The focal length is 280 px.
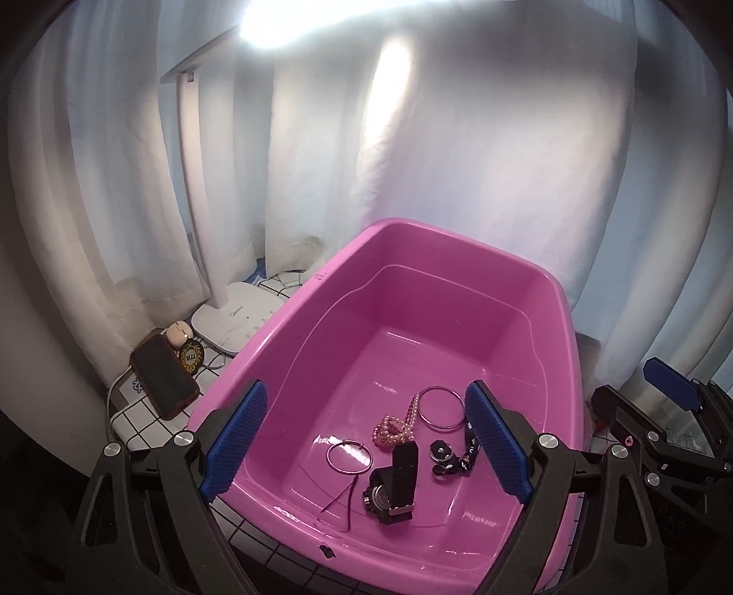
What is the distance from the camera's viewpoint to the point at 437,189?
0.354 meters

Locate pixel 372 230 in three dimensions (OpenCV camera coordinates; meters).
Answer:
(0.007, -0.089, 0.323)

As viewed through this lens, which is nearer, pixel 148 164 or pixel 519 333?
pixel 148 164

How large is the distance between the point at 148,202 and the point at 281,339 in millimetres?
277

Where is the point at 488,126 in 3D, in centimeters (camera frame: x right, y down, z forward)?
(15.5, -23.0, 28.0)

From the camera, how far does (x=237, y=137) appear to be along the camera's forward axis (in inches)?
14.04

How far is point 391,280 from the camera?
395 millimetres

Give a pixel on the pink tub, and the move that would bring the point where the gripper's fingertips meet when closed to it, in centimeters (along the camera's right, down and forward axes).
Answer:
(320, 293), offset (-4.1, -4.7, 11.7)

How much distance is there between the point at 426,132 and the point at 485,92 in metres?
0.099

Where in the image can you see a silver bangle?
[440,407]

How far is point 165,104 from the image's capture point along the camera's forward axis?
20.8cm

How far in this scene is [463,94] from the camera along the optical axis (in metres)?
0.260

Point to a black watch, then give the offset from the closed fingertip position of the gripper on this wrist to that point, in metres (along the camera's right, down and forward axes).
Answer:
(393, 480), offset (0.023, 0.111, 0.073)

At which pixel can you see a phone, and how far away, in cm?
(164, 375), 33.9 cm

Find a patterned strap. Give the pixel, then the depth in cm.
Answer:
(453, 455), 30.2 cm

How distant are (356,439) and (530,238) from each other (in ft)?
1.104

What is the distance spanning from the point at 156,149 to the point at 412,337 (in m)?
0.459

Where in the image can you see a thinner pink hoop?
(349, 457)

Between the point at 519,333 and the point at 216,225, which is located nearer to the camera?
the point at 519,333

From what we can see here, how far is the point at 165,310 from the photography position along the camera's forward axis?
391 millimetres

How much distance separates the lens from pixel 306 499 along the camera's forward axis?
257 millimetres

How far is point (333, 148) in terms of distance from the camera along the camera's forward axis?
1.262ft

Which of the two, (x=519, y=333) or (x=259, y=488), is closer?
(x=259, y=488)
